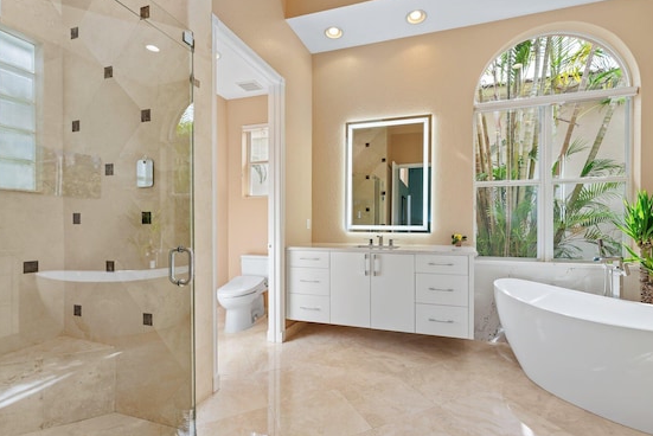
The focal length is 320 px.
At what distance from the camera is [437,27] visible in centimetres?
301

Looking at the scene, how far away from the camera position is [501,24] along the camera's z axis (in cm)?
287

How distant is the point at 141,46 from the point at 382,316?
7.98ft

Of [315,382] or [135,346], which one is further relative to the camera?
[315,382]

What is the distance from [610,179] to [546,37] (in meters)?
1.44

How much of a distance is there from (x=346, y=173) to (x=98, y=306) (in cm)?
237

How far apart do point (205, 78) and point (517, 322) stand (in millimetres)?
2572

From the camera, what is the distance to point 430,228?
3.07 meters

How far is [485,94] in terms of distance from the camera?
9.99ft

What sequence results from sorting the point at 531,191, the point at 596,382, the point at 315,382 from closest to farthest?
1. the point at 596,382
2. the point at 315,382
3. the point at 531,191

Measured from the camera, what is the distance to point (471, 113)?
295cm

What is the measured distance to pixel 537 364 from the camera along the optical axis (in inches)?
77.2

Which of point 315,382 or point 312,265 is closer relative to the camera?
point 315,382

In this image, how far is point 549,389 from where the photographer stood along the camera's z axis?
191 cm

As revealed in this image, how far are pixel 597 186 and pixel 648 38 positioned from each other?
1238 millimetres

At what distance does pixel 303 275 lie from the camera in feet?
9.60

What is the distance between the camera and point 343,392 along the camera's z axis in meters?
2.03

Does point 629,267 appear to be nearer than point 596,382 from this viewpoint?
No

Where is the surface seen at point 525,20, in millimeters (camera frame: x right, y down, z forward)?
(1806, -1777, 2805)

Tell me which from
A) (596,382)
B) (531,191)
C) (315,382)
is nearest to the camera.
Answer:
(596,382)

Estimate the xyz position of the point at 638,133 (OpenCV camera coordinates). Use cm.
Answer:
(264, -71, 254)

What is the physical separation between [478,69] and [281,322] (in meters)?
2.98

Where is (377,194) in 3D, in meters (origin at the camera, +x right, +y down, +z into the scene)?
(0.55, -0.24, 3.30)
